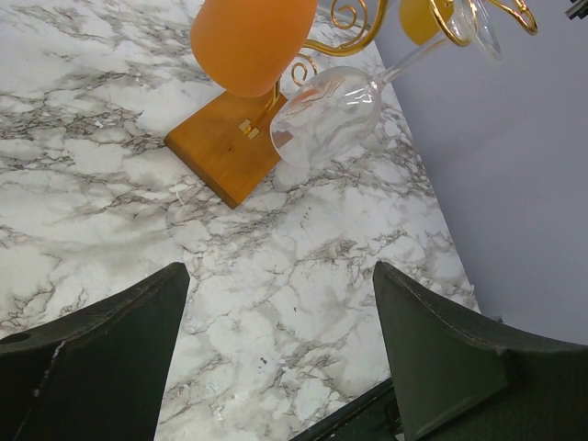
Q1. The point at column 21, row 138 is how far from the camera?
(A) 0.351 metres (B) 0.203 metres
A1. A

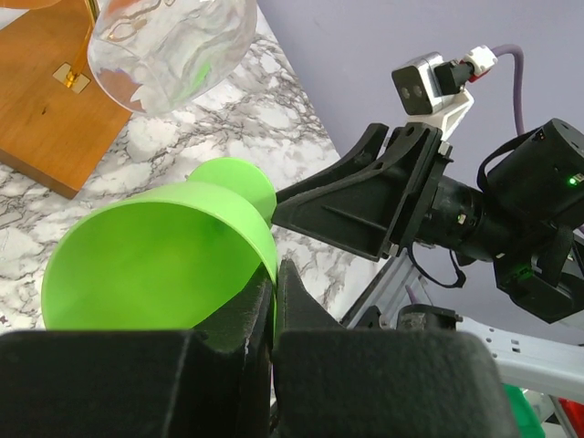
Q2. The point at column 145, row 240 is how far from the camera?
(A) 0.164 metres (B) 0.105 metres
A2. A

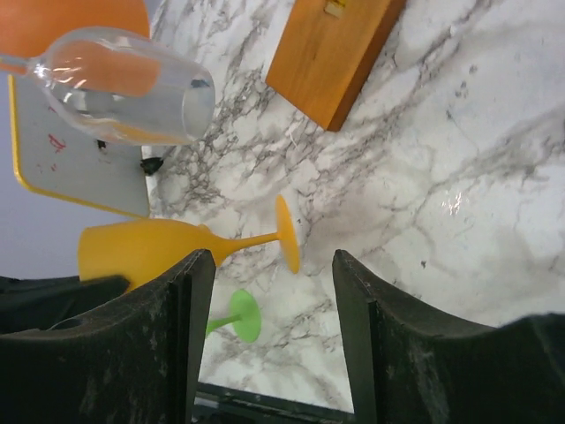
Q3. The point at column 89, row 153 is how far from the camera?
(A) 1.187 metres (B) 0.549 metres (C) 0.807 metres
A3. B

